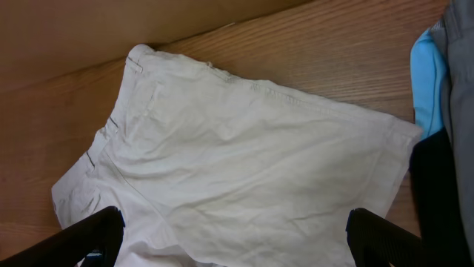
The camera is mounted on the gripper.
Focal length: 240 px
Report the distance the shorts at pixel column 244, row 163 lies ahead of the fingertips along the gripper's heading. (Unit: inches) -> 10.7 inches.
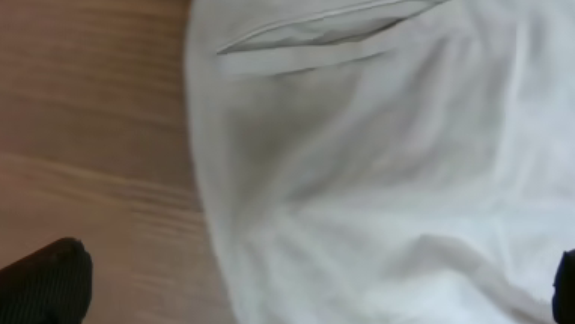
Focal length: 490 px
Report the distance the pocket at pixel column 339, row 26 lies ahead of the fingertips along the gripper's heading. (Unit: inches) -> 8.0 inches.
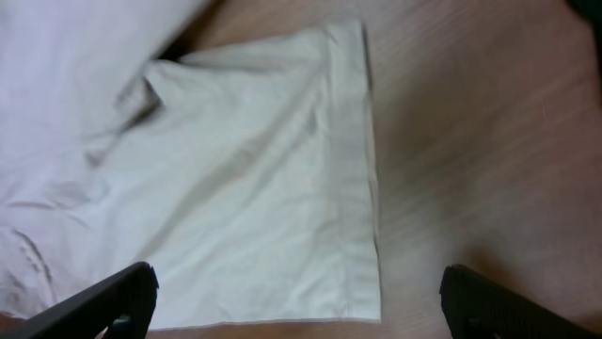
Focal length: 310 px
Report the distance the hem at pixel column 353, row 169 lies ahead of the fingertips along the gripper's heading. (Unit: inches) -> 6.3 inches.
